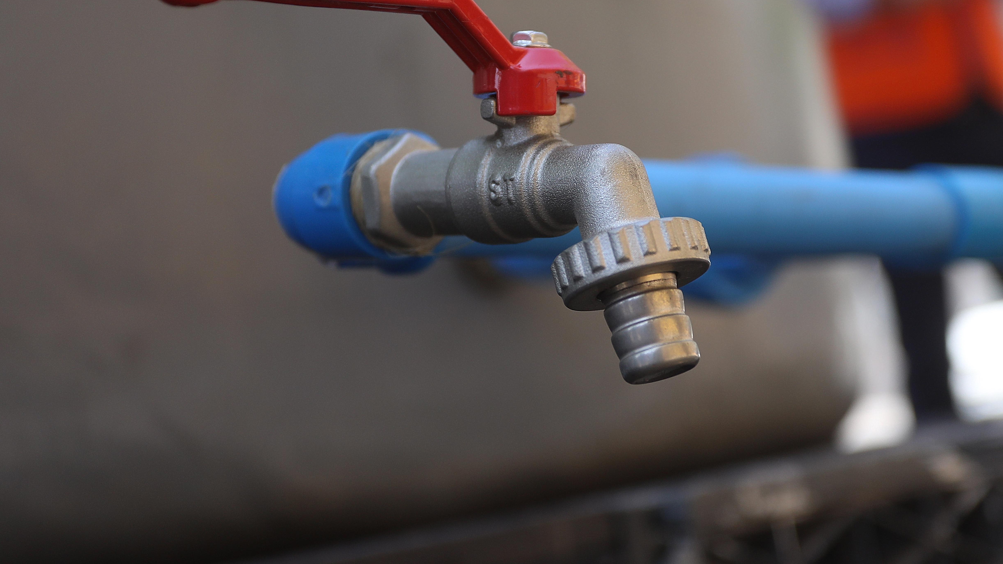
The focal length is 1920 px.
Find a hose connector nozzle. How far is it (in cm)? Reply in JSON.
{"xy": [639, 292], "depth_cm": 36.6}
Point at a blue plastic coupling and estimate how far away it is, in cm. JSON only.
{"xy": [332, 206], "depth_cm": 43.2}
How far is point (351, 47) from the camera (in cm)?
51.7
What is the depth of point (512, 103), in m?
0.396
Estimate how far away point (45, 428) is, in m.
0.458
